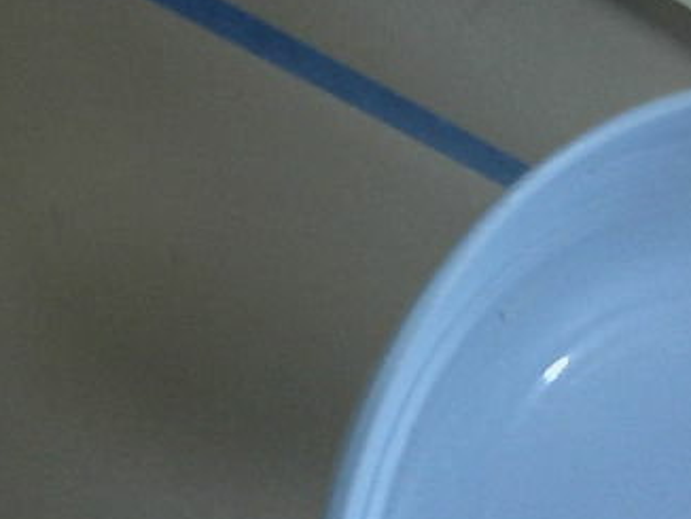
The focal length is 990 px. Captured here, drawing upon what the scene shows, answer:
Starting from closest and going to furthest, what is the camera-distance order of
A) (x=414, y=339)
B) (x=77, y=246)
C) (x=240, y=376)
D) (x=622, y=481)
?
(x=414, y=339)
(x=622, y=481)
(x=77, y=246)
(x=240, y=376)

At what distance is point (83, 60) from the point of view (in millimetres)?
251

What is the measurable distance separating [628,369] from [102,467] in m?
0.143

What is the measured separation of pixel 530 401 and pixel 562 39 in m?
0.158

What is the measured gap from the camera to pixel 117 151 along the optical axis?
0.258 m

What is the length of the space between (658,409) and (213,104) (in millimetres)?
137

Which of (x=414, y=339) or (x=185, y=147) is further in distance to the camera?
(x=185, y=147)

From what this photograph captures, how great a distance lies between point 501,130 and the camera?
0.306 m

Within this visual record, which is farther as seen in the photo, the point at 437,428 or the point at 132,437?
the point at 132,437

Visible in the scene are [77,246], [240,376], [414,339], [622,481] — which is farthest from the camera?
[240,376]

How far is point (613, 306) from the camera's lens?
194 millimetres

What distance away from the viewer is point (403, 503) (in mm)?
179

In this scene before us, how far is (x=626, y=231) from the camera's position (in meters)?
0.191

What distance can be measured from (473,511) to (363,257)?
11.9 centimetres

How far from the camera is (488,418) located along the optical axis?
0.607ft

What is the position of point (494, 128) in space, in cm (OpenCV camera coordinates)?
(4.5, -4.0, 30.5)

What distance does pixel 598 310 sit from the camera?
0.193 meters

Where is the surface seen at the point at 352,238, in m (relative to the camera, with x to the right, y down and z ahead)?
(0.002, -0.006, 0.290)

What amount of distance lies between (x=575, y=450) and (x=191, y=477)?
124 millimetres

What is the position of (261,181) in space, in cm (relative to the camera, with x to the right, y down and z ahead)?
(-2.3, -2.2, 27.6)

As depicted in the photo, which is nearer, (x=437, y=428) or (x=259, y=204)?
(x=437, y=428)

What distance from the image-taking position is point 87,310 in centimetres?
26.0
